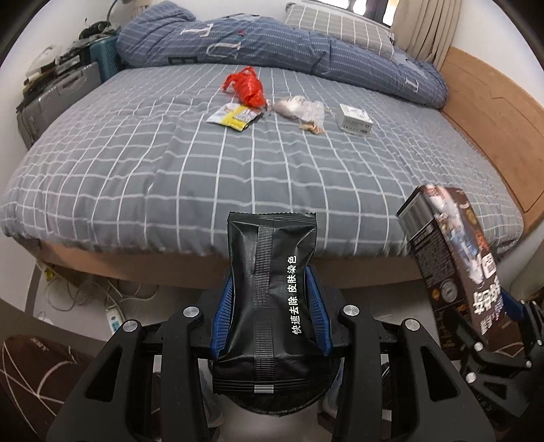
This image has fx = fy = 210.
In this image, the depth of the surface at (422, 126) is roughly 62cm.
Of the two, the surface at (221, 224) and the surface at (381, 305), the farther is the surface at (381, 305).
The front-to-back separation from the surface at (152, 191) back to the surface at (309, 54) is 44cm.
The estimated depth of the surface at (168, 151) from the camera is 27cm.
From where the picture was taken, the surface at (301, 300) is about 11cm away.
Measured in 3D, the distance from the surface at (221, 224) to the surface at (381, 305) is 75cm.
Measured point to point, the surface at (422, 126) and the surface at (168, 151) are 90cm apart.
